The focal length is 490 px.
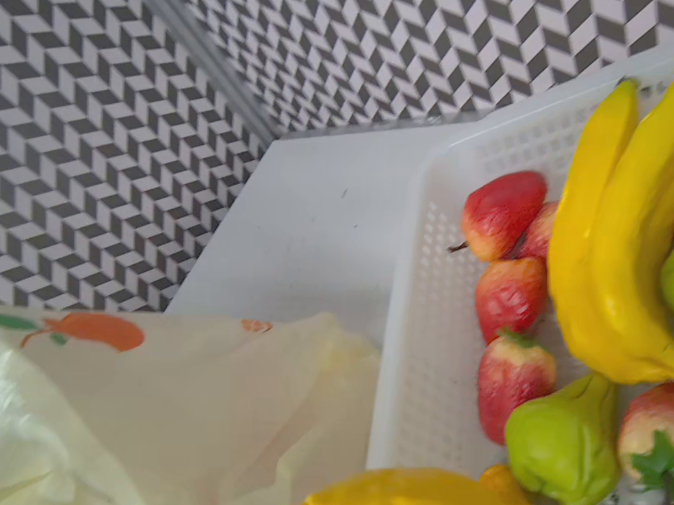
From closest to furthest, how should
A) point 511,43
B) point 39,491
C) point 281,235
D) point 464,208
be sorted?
point 39,491 < point 464,208 < point 511,43 < point 281,235

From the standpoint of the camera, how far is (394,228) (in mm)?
551

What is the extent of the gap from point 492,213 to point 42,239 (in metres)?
0.63

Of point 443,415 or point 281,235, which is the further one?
point 281,235

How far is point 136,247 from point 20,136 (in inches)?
7.88

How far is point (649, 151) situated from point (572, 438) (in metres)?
0.16

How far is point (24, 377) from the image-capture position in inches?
9.07

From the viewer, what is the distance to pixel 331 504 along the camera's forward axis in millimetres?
73

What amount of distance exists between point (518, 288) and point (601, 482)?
0.14 metres

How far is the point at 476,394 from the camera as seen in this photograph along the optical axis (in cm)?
35.3

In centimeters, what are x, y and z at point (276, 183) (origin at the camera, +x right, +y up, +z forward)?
(-8.7, 9.0, 75.9)

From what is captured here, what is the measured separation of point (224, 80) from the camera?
0.83 metres

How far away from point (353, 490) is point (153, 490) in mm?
172

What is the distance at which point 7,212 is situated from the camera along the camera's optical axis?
2.227 ft

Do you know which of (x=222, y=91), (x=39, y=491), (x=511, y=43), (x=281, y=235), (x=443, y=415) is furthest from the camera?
(x=222, y=91)

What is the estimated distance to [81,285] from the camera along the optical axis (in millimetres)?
744

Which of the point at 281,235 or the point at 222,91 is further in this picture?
the point at 222,91

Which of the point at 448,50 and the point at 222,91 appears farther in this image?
the point at 222,91

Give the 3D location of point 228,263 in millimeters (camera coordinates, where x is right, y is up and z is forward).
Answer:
(-152, -21, 707)

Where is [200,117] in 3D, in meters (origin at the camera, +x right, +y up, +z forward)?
(-0.222, 0.201, 0.859)

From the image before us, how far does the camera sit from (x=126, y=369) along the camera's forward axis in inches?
10.67

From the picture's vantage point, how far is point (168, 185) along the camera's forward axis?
32.71 inches

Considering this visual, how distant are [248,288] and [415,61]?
1.075 feet
